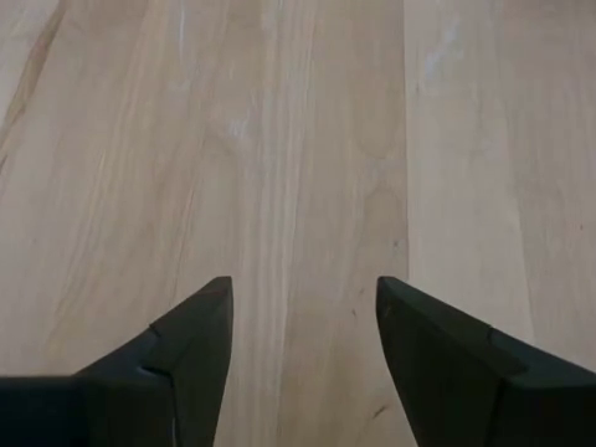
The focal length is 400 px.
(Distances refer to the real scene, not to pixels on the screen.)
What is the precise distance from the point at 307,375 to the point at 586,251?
0.13 metres

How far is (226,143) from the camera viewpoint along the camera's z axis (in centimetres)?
18.6

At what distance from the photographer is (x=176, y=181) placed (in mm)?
177

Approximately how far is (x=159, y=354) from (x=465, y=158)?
166 millimetres

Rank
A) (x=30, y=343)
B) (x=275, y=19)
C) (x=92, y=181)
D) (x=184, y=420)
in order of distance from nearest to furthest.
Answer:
(x=184, y=420) < (x=30, y=343) < (x=92, y=181) < (x=275, y=19)

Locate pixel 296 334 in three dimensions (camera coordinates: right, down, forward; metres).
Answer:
(-0.001, 0.043, 0.154)

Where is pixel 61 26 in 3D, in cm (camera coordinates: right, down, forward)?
(-13.2, -11.0, 21.2)

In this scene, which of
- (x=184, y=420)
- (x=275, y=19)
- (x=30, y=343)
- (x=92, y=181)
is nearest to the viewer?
(x=184, y=420)

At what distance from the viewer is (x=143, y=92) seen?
19.6 cm

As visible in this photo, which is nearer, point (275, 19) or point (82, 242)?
point (82, 242)

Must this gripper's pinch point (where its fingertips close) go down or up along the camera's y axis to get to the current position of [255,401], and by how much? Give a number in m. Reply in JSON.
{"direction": "down", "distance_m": 0.046}

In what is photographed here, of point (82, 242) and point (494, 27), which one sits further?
point (494, 27)

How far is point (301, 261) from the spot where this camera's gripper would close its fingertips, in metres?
0.06

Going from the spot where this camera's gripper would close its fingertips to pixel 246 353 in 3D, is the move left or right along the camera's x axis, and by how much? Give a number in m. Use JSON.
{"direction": "left", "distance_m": 0.022}

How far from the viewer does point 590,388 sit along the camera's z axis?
0.05m

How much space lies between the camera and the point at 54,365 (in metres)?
0.14

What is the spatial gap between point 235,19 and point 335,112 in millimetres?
82

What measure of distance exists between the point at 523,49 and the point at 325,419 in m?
0.20

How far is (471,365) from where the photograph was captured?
0.218 ft

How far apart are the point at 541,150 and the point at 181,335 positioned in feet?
0.61

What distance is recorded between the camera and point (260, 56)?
0.680 feet

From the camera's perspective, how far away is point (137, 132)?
7.34 inches

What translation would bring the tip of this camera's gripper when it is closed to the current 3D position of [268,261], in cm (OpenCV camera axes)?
(-1.4, -0.3, 5.5)

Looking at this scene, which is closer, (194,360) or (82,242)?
(194,360)

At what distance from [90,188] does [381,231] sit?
0.13m

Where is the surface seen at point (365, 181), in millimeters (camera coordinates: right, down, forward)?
(29, -18, 181)

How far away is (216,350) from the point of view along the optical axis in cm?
8.4
